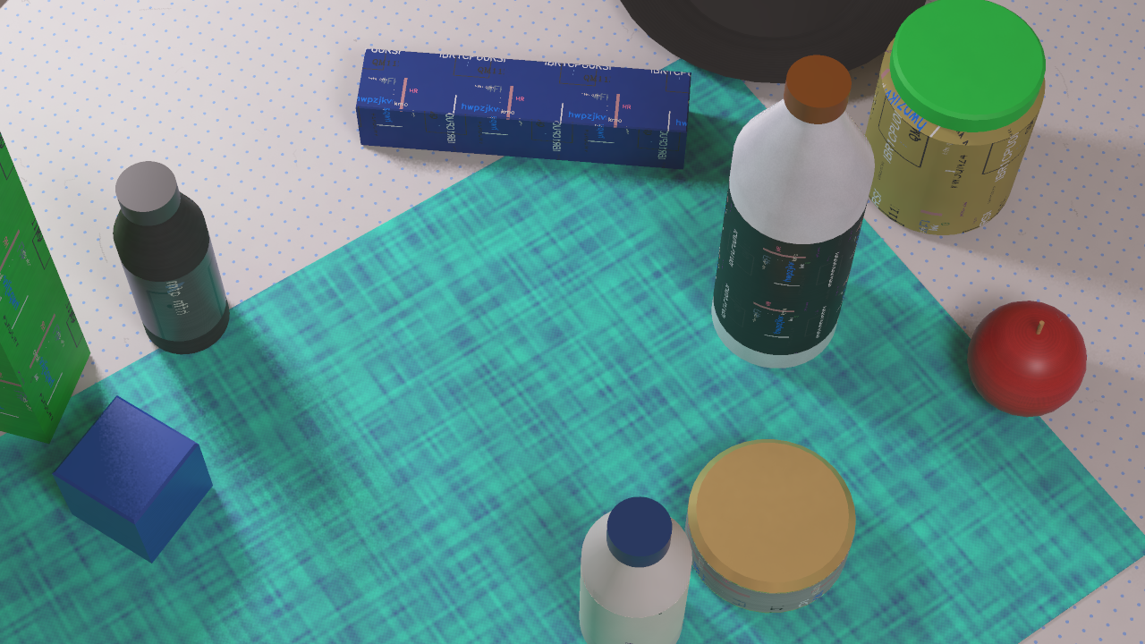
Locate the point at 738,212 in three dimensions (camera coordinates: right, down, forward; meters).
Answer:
(0.082, -0.054, 1.008)

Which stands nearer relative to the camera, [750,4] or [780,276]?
[780,276]

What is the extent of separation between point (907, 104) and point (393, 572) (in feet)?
1.19

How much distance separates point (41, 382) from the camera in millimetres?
1051

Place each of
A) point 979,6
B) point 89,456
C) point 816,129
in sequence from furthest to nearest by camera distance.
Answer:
point 979,6 > point 89,456 > point 816,129

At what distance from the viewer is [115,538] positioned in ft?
3.44

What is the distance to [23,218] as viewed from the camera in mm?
977

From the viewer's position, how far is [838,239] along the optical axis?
100.5 centimetres

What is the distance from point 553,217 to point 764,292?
0.533 feet

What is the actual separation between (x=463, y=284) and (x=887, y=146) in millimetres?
244

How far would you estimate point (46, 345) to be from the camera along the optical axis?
1.05m

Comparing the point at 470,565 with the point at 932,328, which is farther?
the point at 932,328

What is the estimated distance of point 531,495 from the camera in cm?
107.2

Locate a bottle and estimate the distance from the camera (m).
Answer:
(634, 576), 0.947 m

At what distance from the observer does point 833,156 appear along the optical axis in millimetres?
963

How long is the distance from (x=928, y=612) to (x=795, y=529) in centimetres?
8.4

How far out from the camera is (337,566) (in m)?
1.05

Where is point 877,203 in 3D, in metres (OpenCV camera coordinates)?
(0.172, -0.067, 1.153)
